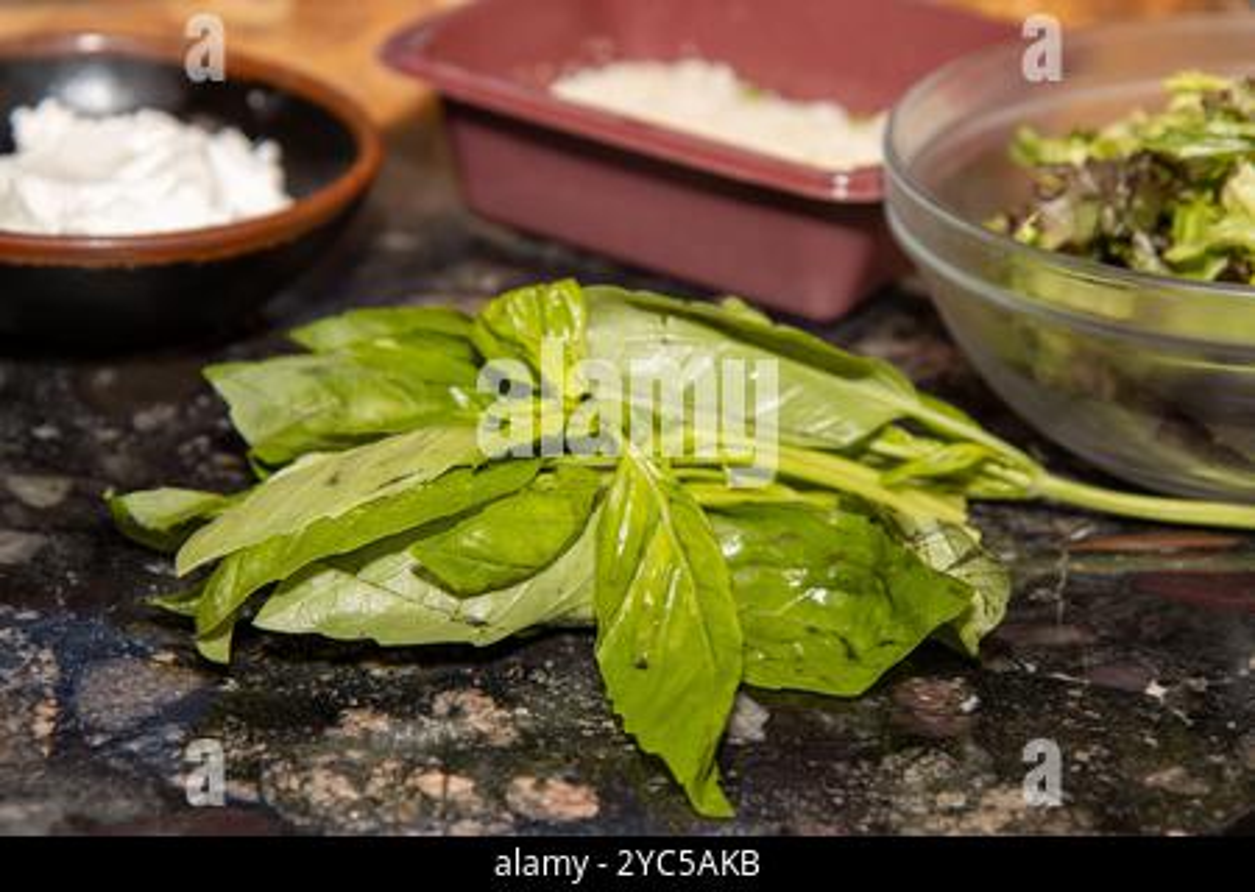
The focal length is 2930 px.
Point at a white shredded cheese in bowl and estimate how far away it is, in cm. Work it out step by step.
Position in the image: (729, 110)
Opposite edges: (559, 79), (879, 146)
Span in pixels = √((879 - 559)² + (146 - 79)²) = 327 px
Real span ≈ 9.5 cm
Depth = focal length × real span / span in pixels = 2930 × 9.5 / 327 = 85.1 cm
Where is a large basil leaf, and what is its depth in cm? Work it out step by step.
Position in the image: (804, 369)
Opposite edges: (592, 308), (1022, 458)
Span in pixels = √((1022 - 592)² + (458 - 308)²) = 455 px
Real span ≈ 10.5 cm
Depth = focal length × real span / span in pixels = 2930 × 10.5 / 455 = 67.6 cm
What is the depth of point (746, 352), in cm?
67.5
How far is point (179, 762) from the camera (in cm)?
61.7
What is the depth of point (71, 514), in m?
0.70
